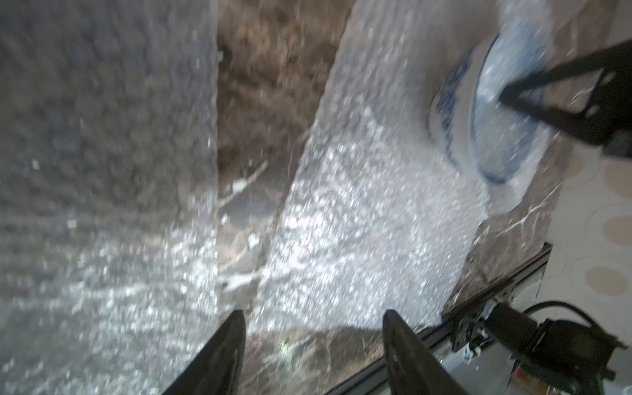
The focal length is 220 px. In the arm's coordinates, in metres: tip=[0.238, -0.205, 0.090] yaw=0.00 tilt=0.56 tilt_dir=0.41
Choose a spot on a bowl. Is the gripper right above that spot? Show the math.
Bowl: pixel (488, 129)
Spot straight below the gripper: (258, 245)
Error right in the picture ≈ 0.216 m
Error up in the picture ≈ 0.077 m
Picture right, in the arm's axes = (cos(yaw), sin(yaw)) = (cos(0.00), sin(0.00)) = (1.000, 0.000)
Picture up, in the arm's axes = (-sin(yaw), cos(yaw)) = (0.000, 1.000)
Move = error right × picture right + error up × picture up = 0.216 × (1.000, 0.000) + 0.077 × (0.000, 1.000) = (0.216, 0.077) m
New position = tip + move = (0.238, -0.205) + (0.216, 0.077) = (0.454, -0.128) m
Length of the move = √(0.216² + 0.077²) = 0.229 m
Lined up (within 0.02 m)? 0.229 ≥ 0.02, so no
